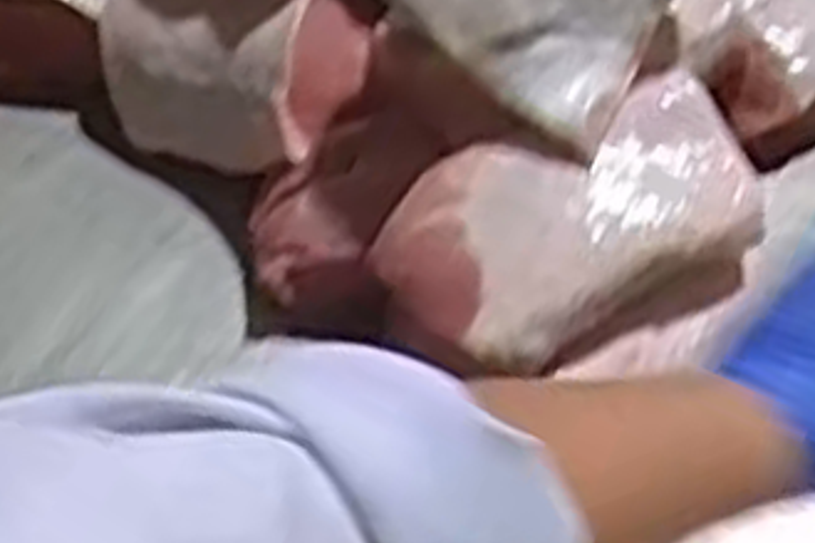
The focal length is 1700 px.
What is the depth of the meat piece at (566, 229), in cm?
78.4
